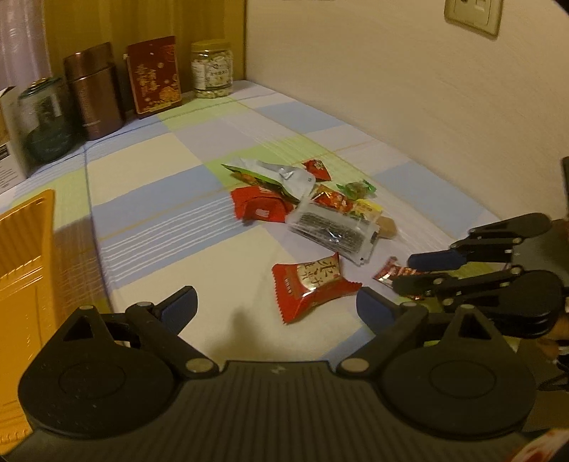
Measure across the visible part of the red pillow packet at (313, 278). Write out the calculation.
True span: about 5.6 cm
Opposite edges: (276, 296), (339, 266)
Span in the image = sqrt((339 - 276)^2 + (296 - 266)^2) = 70 px
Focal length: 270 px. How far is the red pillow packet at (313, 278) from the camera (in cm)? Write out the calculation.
Depth = focal length * true span / span in the image = 270 * 5.6 / 70 = 21.6 cm
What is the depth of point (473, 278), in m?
0.15
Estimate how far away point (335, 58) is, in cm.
43.2
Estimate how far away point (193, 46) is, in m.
0.48
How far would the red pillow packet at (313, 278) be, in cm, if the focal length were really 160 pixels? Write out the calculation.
Depth = focal length * true span / span in the image = 160 * 5.6 / 70 = 12.8 cm
